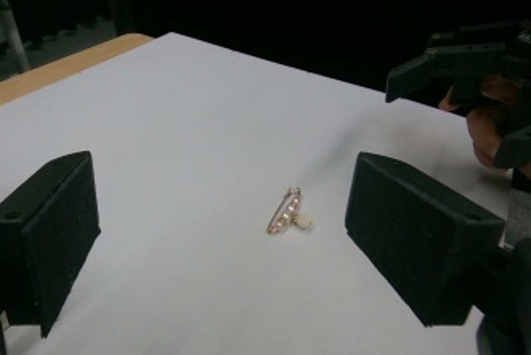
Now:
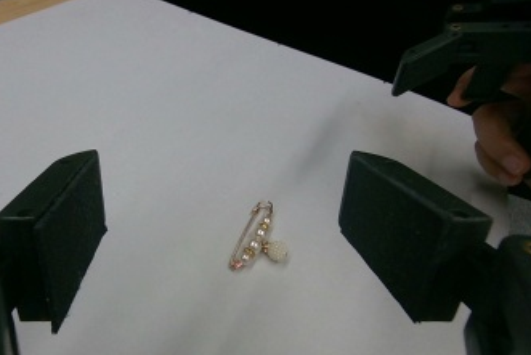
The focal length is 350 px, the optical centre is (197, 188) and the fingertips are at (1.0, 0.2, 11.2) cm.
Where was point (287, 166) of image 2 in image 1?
[313, 164]
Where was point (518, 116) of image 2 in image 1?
[505, 117]
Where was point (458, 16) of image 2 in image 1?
[437, 43]
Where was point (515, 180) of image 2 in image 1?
[503, 167]
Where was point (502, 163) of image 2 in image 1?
[489, 154]
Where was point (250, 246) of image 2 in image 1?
[283, 217]
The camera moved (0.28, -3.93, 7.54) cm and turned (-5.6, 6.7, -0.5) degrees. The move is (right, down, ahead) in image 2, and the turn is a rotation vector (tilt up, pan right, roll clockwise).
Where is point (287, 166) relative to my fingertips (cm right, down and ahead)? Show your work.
Match in image 1: (313, 164)
Lens distortion: small
Without the rotation = (313, 164) rotated by (5.6, -6.7, 0.5) degrees = (270, 131)
Disparity in y = 131 - 166 = -35 px
Pixels from centre = 131 - 188 = -57 px
Depth = (focal length * move down - pixels from centre * move ahead) / disparity = (350 * (-3.93) - (-57) * 7.54) / (-35) = (-1375.5 - (-429.78)) / (-35) = -945.72 / (-35) = 27.0 cm
Right of the camera = (x - centre x) * depth / focal length = (287 - 197) * 27.0 / 350 = 6.9 cm
Down from the camera = (y - centre y) * depth / focal length = (166 - 188) * 27.0 / 350 = -1.7 cm
From the fingertips = (right, down, depth) - fingertips = (6.9, -1.7, 27.0) - (1.0, 0.2, 11.2) = (5.9, -1.9, 15.8) cm
Between the fingers? no
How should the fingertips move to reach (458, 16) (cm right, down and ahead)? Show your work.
Match in image 1: (437, 43)
Lens distortion: small
Without the rotation = (437, 43) rotated by (5.6, -6.7, 0.5) degrees = (391, 15)
Disparity in x = 391 - 458 = -67 px
Pixels from centre = 391 - 197 = 194 px
Depth = (focal length * move right - pixels from centre * move ahead) / disparity = (350 * 0.28 - 194 * 7.54) / (-67) = (98 - 1462.76) / (-67) = -1364.76 / (-67) = 20.4 cm
Right of the camera ~ 15.4 cm
Down from the camera ~ -10.1 cm
From the fingertips = (right, down, depth) - fingertips = (15.4, -10.1, 20.4) - (1.0, 0.2, 11.2) = (14.4, -10.3, 9.2) cm
Between the fingers? no
